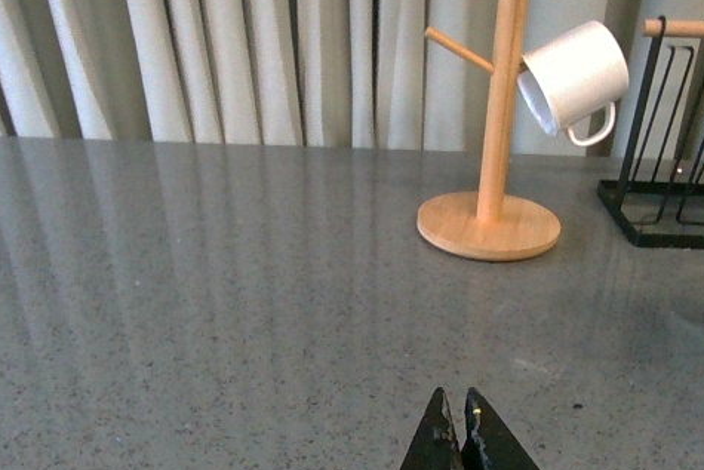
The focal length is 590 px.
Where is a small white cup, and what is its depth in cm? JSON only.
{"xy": [574, 77], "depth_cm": 44.1}
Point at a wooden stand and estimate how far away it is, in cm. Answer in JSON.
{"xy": [485, 226], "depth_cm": 51.4}
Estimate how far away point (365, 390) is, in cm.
34.0
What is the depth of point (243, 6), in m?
0.657
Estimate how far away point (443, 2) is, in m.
0.640
